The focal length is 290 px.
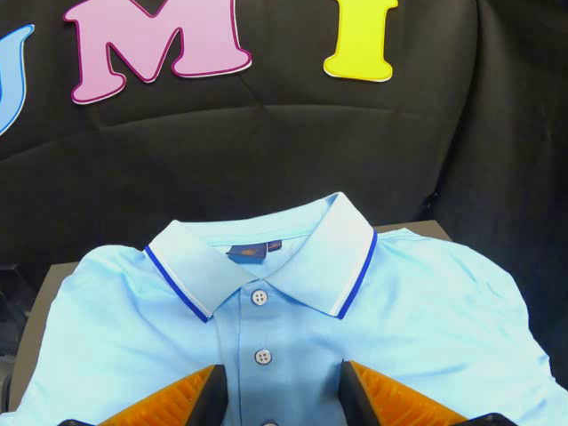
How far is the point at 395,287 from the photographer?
193 millimetres

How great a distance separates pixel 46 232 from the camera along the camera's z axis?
0.642 metres

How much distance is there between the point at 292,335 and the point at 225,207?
2.124 feet

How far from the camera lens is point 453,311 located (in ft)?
0.572

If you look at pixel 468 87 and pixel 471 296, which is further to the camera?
pixel 468 87

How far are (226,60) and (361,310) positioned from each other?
61.2cm

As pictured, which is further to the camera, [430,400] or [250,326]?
[250,326]

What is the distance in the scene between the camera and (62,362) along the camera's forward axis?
0.130 m

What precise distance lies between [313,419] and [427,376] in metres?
0.076

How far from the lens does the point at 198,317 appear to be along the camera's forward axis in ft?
0.579

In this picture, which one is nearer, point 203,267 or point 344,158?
point 203,267

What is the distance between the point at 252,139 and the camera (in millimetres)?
681

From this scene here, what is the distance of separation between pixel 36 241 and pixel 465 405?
3.312 feet

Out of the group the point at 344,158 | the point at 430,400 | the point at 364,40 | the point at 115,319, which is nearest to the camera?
the point at 430,400

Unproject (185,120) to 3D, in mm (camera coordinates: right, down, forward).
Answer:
(-221, -248, 609)

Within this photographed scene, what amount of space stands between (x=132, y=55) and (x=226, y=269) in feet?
1.921

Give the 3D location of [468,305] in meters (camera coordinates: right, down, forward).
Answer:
(0.141, 0.075, 0.178)

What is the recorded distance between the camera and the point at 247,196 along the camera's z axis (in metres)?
0.779

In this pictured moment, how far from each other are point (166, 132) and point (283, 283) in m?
0.568

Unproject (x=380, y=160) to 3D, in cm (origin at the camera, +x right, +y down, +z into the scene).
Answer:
(27.1, -17.8, 79.1)

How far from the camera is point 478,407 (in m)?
0.104

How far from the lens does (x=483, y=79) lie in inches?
22.43

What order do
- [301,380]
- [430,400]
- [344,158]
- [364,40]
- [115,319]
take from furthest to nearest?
[344,158] > [364,40] > [115,319] > [301,380] > [430,400]
